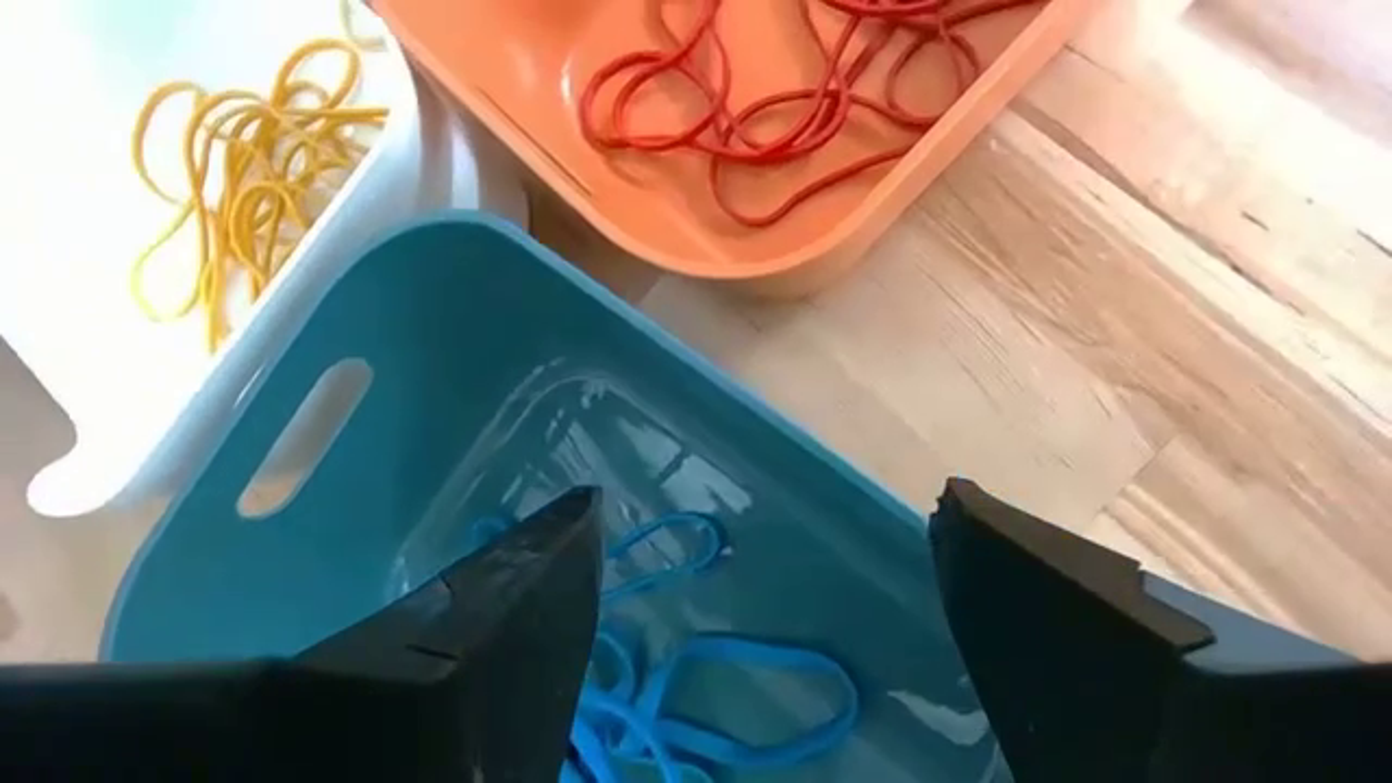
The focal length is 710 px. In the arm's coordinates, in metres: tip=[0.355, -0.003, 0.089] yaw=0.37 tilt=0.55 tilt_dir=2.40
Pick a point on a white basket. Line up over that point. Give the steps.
White basket: at (146, 392)
Spot straight below the gripper: (828, 501)
Offset right in the image: about -0.225 m
Offset up in the image: about 0.033 m
Image right, in the arm's axes = (cos(yaw), sin(yaw)) = (cos(0.37), sin(0.37)) = (0.932, 0.362)
Image up, in the arm's axes = (-sin(yaw), cos(yaw)) = (-0.362, 0.932)
Move = offset right * image right + offset up * image up = -0.225 * (0.932, 0.362) + 0.033 * (-0.362, 0.932) = (-0.222, -0.051) m
New position = tip + move = (0.355, -0.003) + (-0.222, -0.051) = (0.133, -0.054) m
Length of the move = sqrt((-0.222)^2 + (-0.051)^2) = 0.228 m
Lined up before moving (within 0.02 m)? 0.228 >= 0.02, so no
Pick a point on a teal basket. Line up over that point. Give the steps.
Teal basket: at (538, 394)
Spot straight below the gripper: (828, 501)
Offset right in the image: about -0.091 m
Offset up in the image: about 0.032 m
Image right, in the arm's axes = (cos(yaw), sin(yaw)) = (cos(0.37), sin(0.37)) = (0.932, 0.362)
Image up, in the arm's axes = (-sin(yaw), cos(yaw)) = (-0.362, 0.932)
Move = offset right * image right + offset up * image up = -0.091 * (0.932, 0.362) + 0.032 * (-0.362, 0.932) = (-0.096, -0.003) m
New position = tip + move = (0.355, -0.003) + (-0.096, -0.003) = (0.259, -0.006) m
Length of the move = sqrt((-0.096)^2 + (-0.003)^2) = 0.096 m
Lined up before moving (within 0.02 m)? 0.096 >= 0.02, so no
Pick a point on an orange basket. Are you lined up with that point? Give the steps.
Orange basket: at (514, 53)
Spot straight below the gripper: (828, 501)
Offset right in the image: about -0.092 m
Offset up in the image: about 0.133 m
Image right, in the arm's axes = (cos(yaw), sin(yaw)) = (cos(0.37), sin(0.37)) = (0.932, 0.362)
Image up, in the arm's axes = (-sin(yaw), cos(yaw)) = (-0.362, 0.932)
Move = offset right * image right + offset up * image up = -0.092 * (0.932, 0.362) + 0.133 * (-0.362, 0.932) = (-0.134, 0.091) m
New position = tip + move = (0.355, -0.003) + (-0.134, 0.091) = (0.221, 0.088) m
Length of the move = sqrt((-0.134)^2 + 0.091^2) = 0.162 m
Lined up (within 0.02 m)? 0.162 >= 0.02, so no
